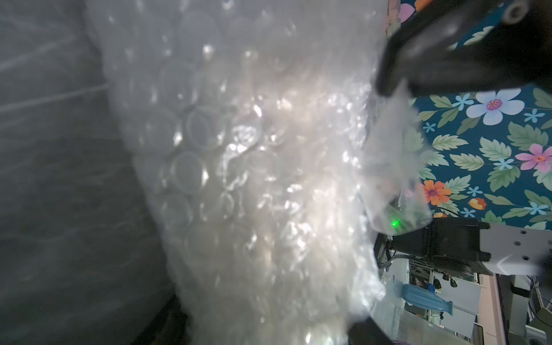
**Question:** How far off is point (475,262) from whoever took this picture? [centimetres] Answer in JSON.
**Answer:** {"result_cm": 29.0}

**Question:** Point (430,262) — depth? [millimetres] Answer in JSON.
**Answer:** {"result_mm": 342}

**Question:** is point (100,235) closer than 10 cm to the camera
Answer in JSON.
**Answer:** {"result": true}

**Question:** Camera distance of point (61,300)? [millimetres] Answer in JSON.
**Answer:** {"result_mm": 60}

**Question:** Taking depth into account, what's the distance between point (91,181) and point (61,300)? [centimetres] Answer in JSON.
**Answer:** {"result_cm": 3.6}

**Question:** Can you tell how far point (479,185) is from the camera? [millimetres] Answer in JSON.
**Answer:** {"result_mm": 534}

